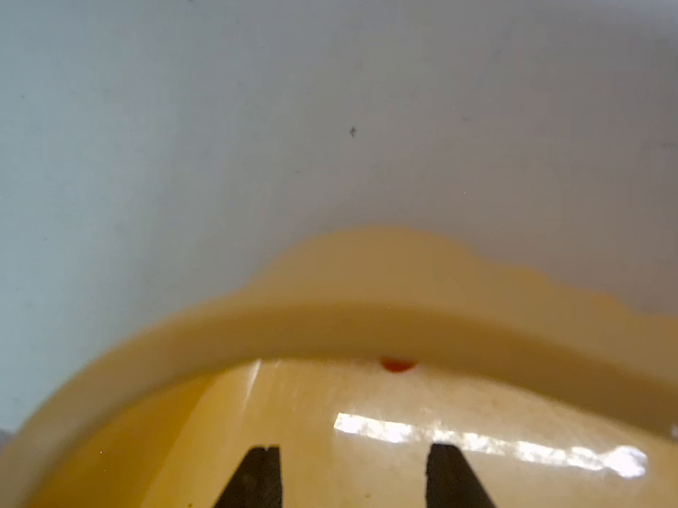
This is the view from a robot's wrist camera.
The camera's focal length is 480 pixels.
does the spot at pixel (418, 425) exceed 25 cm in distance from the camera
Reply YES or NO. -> NO
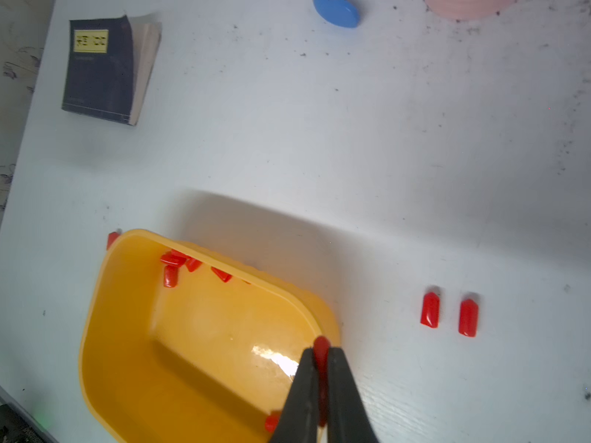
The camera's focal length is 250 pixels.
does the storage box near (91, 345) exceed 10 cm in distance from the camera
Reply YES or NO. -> YES
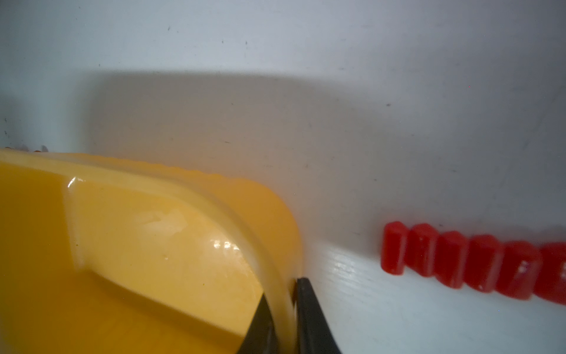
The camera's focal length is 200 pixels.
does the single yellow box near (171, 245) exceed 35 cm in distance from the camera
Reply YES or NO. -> NO
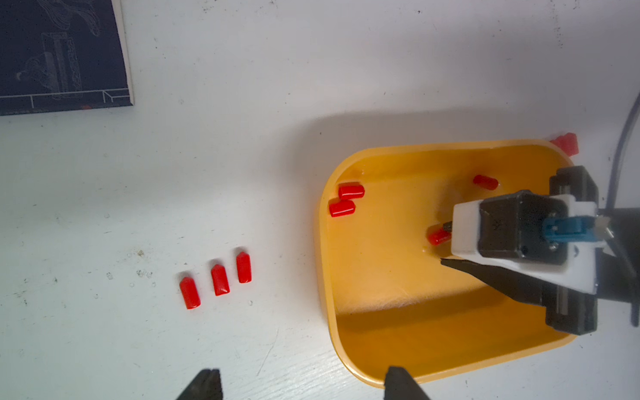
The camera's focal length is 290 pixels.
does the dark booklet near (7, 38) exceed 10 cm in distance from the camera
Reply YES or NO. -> YES
